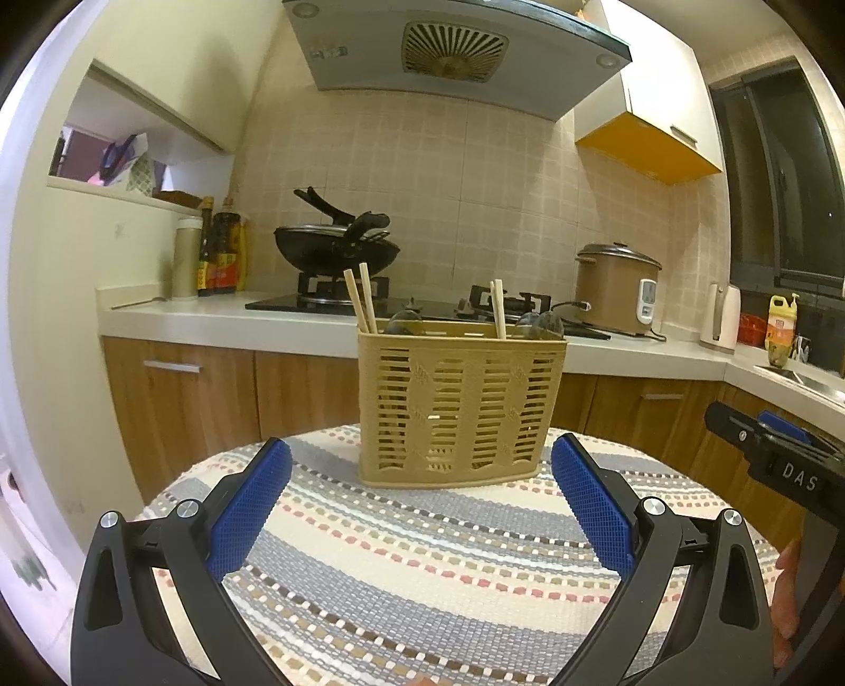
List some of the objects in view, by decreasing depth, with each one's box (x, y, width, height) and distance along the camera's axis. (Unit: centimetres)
brown rice cooker: [575, 243, 87, 92], 75.7 cm
black gas stove: [246, 274, 365, 66], 71.7 cm
black wok: [275, 188, 125, 89], 63.0 cm
white lidded container: [171, 217, 31, 82], 60.1 cm
beige plastic basket: [358, 321, 208, 167], 26.6 cm

